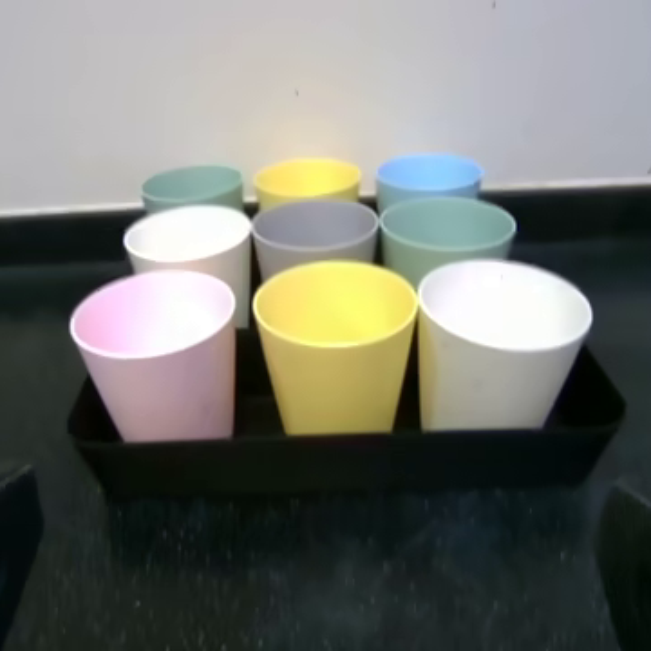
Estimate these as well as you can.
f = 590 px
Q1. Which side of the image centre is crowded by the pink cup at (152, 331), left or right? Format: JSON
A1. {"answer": "left"}

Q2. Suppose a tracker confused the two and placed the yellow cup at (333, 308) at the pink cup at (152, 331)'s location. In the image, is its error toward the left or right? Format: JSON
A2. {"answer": "left"}

